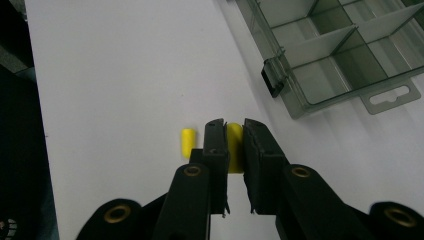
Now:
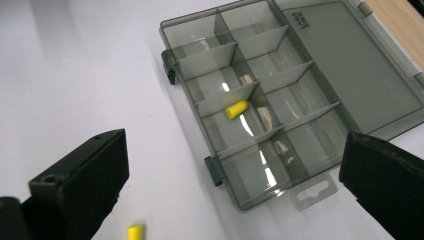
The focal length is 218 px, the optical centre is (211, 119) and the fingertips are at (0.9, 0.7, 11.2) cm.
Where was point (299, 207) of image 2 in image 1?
[372, 111]
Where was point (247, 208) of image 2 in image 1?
[315, 103]
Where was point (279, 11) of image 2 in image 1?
out of view
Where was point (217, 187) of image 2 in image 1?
[273, 98]
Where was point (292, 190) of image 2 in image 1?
[366, 92]
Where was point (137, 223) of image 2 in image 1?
[190, 128]
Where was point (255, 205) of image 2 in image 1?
[325, 101]
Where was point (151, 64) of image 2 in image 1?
out of view
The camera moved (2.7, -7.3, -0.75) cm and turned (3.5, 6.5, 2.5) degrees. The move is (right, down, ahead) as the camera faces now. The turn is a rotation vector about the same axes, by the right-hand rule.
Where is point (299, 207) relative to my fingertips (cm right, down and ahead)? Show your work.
Match in image 1: (372, 111)
Lens distortion: small
Corrected for the turn = (372, 111) rotated by (-3.5, -6.5, -2.5) degrees = (336, 118)
Shift in y = 118 - 207 = -89 px
Pixels from centre = 118 - 119 = -1 px
Depth = (focal length * move down - pixels from centre * move ahead) / shift = (218 * (-7.3) - (-1) * (-0.75)) / (-89) = (-1591.4 - 0.75) / (-89) = -1592.15 / (-89) = 17.9 cm
Right of the camera = (x - centre x) * depth / focal length = (299 - 211) * 17.9 / 218 = 7.2 cm
Down from the camera = (y - centre y) * depth / focal length = (207 - 119) * 17.9 / 218 = 7.2 cm
Offset = (right, down, depth) - fingertips = (7.2, 7.2, 17.9) - (0.9, 0.7, 11.2) = (6.3, 6.5, 6.7) cm
Is that point where the fingertips would close? no
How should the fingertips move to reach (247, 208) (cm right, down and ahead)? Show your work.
Match in image 1: (315, 103)
Lens distortion: small
Corrected for the turn = (315, 103) rotated by (-3.5, -6.5, -2.5) degrees = (285, 113)
Shift in y = 113 - 208 = -95 px
Pixels from centre = 113 - 119 = -6 px
Depth = (focal length * move down - pixels from centre * move ahead) / shift = (218 * (-7.3) - (-6) * (-0.75)) / (-95) = (-1591.4 - 4.5) / (-95) = -1595.9 / (-95) = 16.8 cm
Right of the camera = (x - centre x) * depth / focal length = (247 - 211) * 16.8 / 218 = 2.8 cm
Down from the camera = (y - centre y) * depth / focal length = (208 - 119) * 16.8 / 218 = 6.9 cm
Offset = (right, down, depth) - fingertips = (2.8, 6.9, 16.8) - (0.9, 0.7, 11.2) = (1.9, 6.2, 5.6) cm
Is that point where the fingertips would close? no
